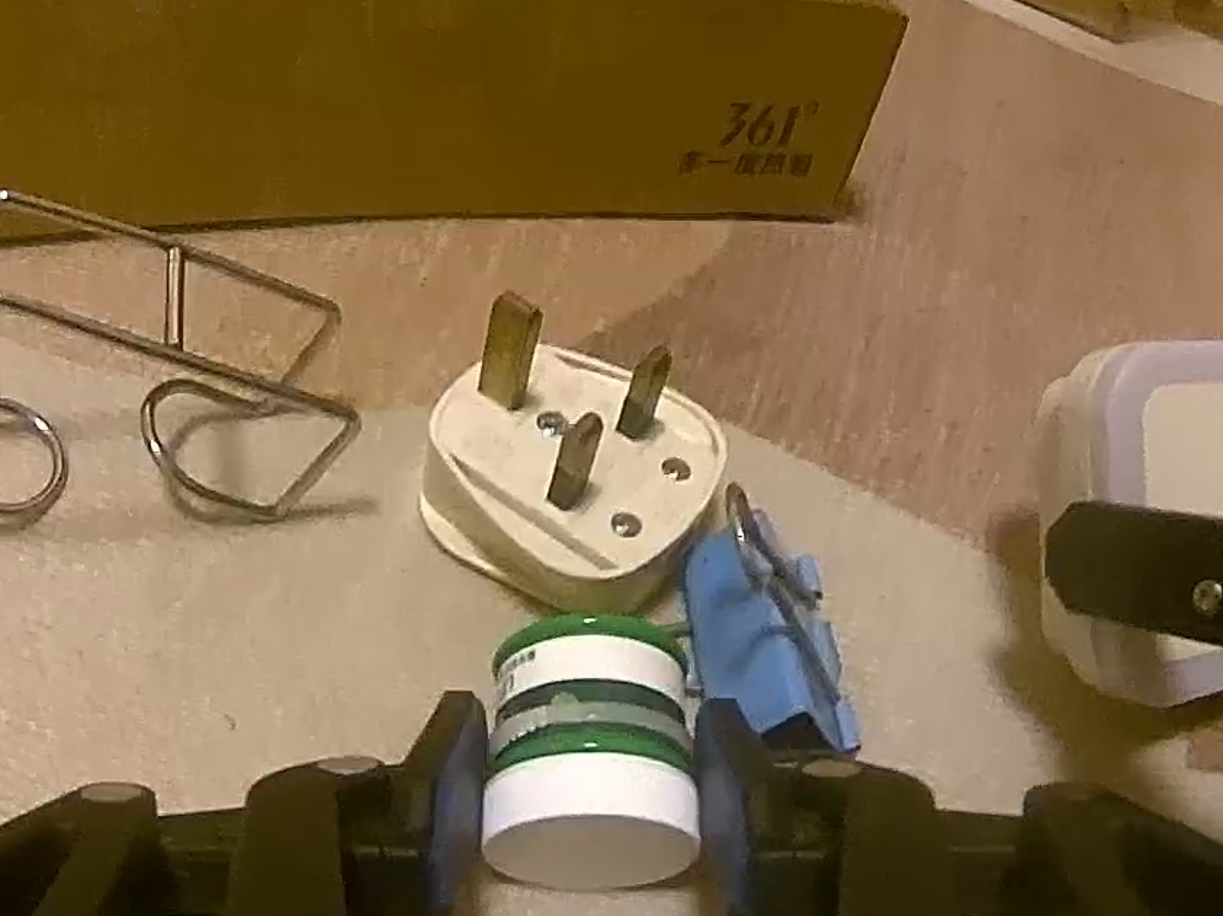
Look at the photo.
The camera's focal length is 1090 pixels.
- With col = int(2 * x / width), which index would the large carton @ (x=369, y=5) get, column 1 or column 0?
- Column 0
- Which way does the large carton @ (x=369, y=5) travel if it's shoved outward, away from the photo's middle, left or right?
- Left
